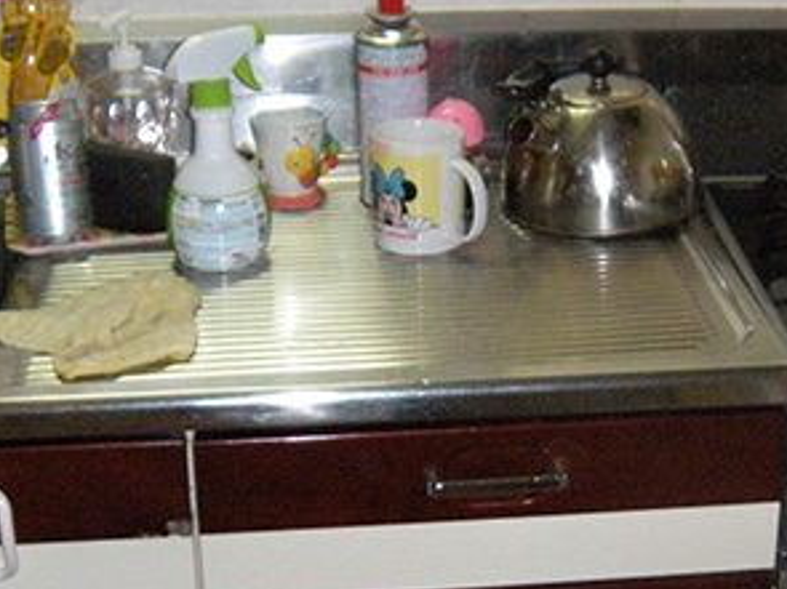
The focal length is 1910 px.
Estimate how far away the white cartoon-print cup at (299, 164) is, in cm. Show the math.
Endpoints: (293, 105), (293, 211)
True size ~ 10.0 cm
Apparent size = 211 - 105 = 106 px
Distance = focal length * true size / apparent size = 1910 * 10.0 / 106 = 180.2 cm
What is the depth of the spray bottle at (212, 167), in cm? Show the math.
Endpoints: (219, 30), (219, 277)
True size ~ 21.5 cm
Apparent size = 277 - 30 = 247 px
Distance = focal length * true size / apparent size = 1910 * 21.5 / 247 = 166.3 cm
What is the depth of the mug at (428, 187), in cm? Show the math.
Endpoints: (428, 118), (428, 257)
True size ~ 12.5 cm
Apparent size = 257 - 118 = 139 px
Distance = focal length * true size / apparent size = 1910 * 12.5 / 139 = 171.8 cm
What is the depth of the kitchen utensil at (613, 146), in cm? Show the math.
Endpoints: (502, 176), (700, 176)
True size ~ 18.5 cm
Apparent size = 700 - 502 = 198 px
Distance = focal length * true size / apparent size = 1910 * 18.5 / 198 = 178.5 cm
